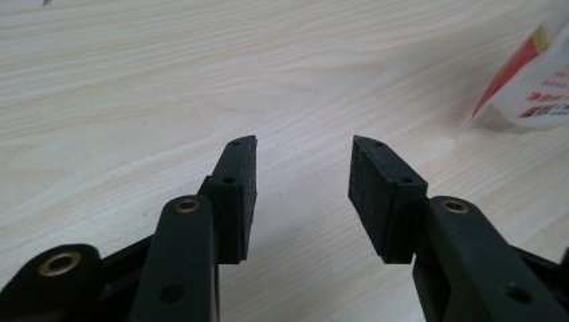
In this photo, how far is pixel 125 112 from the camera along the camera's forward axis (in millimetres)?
156

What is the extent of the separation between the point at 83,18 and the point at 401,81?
0.214 metres

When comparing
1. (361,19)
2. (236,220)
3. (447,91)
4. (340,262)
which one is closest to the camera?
(236,220)

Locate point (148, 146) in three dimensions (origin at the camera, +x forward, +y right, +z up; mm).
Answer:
(147, -68, 7)

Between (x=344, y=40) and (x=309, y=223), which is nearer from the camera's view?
(x=309, y=223)

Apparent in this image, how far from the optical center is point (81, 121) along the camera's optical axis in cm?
15.0

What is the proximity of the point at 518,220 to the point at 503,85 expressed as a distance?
0.232ft

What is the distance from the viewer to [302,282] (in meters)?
0.123

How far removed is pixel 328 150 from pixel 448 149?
0.240 feet

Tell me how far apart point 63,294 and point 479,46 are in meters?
0.283

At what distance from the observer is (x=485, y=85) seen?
20.3cm

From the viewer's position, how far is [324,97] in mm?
178

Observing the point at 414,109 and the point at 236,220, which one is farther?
the point at 414,109

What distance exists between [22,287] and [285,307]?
0.293 feet

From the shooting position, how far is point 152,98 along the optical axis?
16.3 cm

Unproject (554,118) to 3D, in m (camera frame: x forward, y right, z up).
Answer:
(0.169, 0.159, 0.024)

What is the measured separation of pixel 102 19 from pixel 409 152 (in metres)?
0.212

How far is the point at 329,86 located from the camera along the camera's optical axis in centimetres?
18.4

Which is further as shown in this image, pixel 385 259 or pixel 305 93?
pixel 305 93

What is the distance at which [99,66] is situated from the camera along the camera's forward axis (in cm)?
17.0

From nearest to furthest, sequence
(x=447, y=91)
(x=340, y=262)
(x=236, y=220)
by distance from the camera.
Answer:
(x=236, y=220)
(x=340, y=262)
(x=447, y=91)

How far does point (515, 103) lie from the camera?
152 millimetres

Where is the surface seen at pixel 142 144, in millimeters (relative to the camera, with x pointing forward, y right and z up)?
(148, -71, 8)
